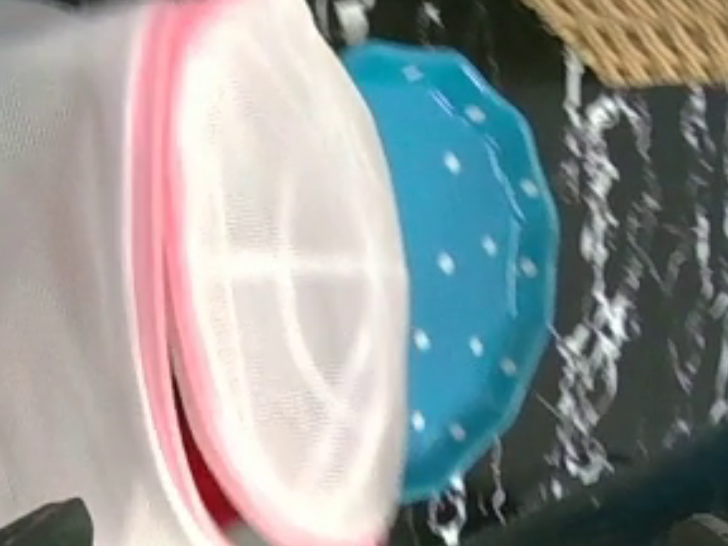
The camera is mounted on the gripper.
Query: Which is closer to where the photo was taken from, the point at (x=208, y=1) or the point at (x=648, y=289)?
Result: point at (x=208, y=1)
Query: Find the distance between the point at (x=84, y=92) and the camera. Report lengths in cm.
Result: 21.1
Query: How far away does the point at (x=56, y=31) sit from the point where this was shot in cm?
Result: 22.4
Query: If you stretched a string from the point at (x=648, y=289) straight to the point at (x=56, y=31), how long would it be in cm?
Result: 43.1
